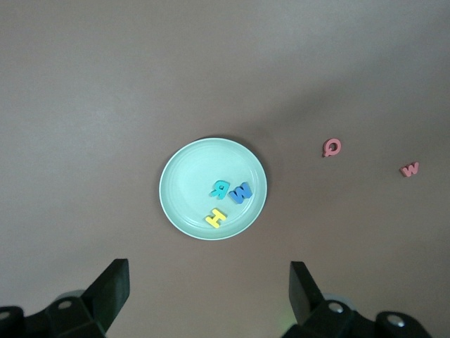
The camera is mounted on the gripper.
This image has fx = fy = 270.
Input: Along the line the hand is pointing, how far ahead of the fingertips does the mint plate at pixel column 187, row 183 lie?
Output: about 35 centimeters
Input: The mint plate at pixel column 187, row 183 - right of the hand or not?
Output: no
